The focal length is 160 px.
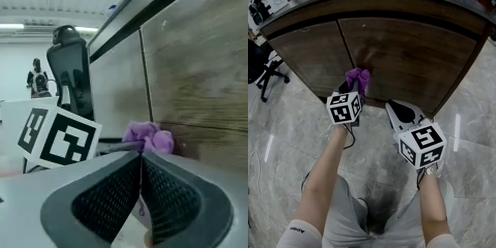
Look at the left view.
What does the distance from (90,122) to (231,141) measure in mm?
176

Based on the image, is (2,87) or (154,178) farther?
(2,87)

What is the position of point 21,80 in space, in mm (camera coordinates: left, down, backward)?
(3227, -1170, -4337)

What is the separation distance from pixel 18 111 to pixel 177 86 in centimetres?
175.0

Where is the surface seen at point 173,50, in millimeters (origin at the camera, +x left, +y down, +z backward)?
(-79, -112, -219)

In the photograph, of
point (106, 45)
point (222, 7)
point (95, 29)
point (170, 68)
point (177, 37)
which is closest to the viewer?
point (222, 7)

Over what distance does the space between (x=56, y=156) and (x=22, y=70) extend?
17.683 feet

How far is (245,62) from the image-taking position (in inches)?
5.20

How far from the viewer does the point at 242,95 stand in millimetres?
148

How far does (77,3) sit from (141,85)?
13.611ft

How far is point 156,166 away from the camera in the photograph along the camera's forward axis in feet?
0.328

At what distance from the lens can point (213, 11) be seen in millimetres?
140

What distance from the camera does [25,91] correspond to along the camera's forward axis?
14.678ft

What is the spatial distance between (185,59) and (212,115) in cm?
9.0

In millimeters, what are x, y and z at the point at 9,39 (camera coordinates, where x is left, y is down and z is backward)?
(3588, -2279, -3774)

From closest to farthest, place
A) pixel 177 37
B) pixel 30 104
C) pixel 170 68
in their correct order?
pixel 177 37 < pixel 170 68 < pixel 30 104

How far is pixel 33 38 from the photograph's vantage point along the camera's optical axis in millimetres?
4065

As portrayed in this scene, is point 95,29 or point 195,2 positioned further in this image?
point 95,29

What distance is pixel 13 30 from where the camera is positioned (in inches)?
142.55

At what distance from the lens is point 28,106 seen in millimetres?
1539

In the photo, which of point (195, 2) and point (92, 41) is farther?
point (92, 41)

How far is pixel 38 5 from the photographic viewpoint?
9.479 feet

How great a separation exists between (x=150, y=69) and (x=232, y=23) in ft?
0.574
